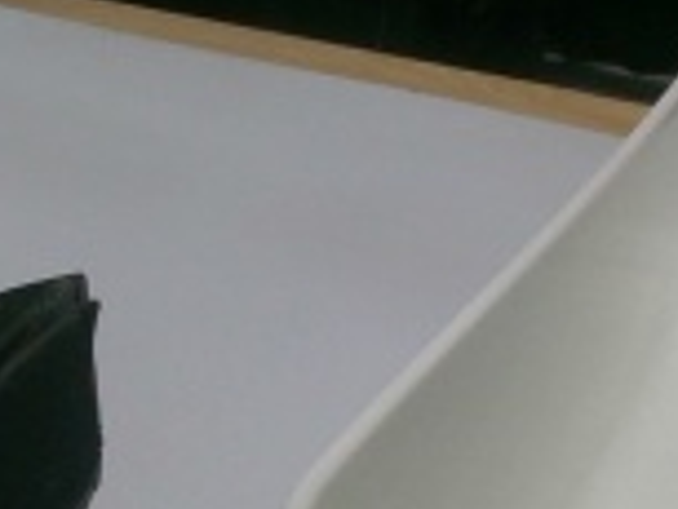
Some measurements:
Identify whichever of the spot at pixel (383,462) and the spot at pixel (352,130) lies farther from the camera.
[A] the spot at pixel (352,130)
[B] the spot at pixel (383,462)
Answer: [A] the spot at pixel (352,130)
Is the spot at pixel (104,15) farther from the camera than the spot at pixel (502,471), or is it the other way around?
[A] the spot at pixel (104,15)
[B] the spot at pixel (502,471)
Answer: [A] the spot at pixel (104,15)
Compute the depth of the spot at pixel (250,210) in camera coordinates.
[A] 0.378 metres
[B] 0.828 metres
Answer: [A] 0.378 metres
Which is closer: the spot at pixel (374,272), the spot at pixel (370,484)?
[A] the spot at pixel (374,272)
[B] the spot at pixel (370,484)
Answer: [B] the spot at pixel (370,484)
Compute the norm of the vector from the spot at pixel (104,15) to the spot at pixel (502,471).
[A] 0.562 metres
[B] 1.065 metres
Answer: [A] 0.562 metres
